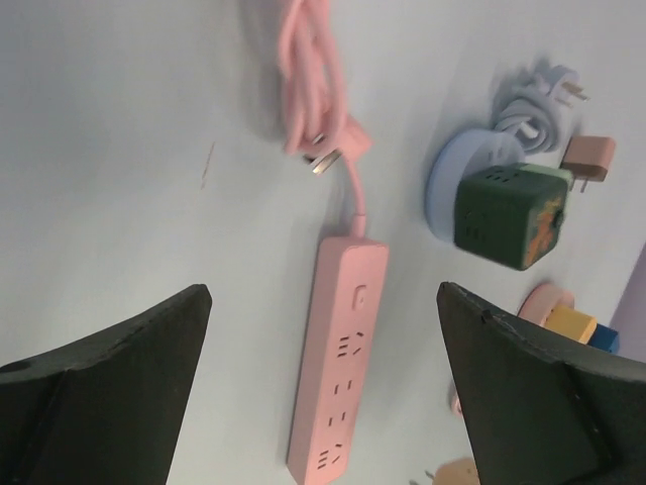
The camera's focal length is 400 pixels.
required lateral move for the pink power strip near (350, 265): right
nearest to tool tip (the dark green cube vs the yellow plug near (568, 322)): dark green cube
